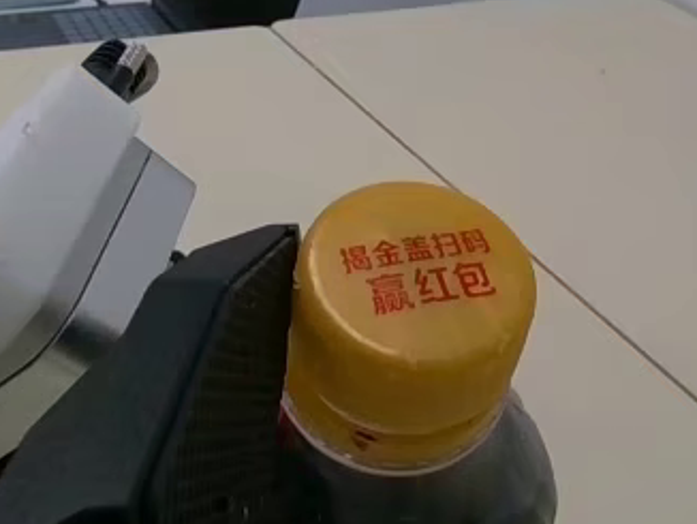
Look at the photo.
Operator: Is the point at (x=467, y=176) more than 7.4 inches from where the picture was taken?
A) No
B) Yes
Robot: B) Yes
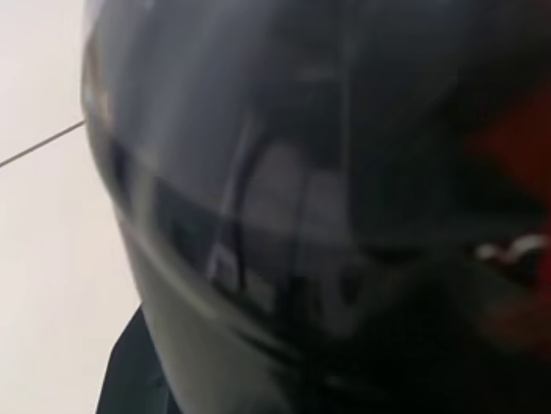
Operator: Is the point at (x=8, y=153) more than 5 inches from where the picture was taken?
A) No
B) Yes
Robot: B) Yes
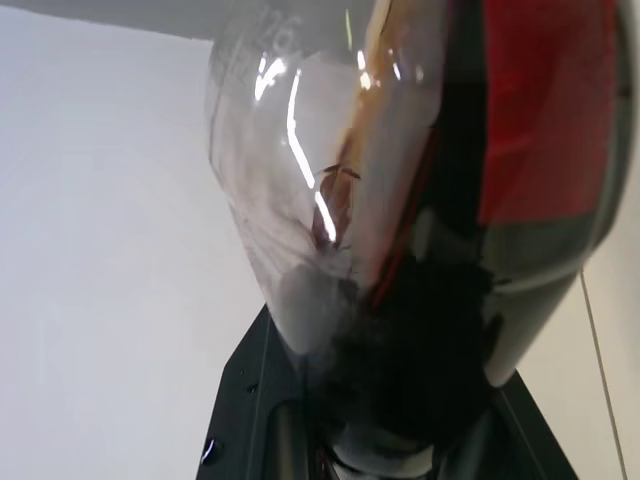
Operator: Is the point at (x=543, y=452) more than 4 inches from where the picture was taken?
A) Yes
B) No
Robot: B) No
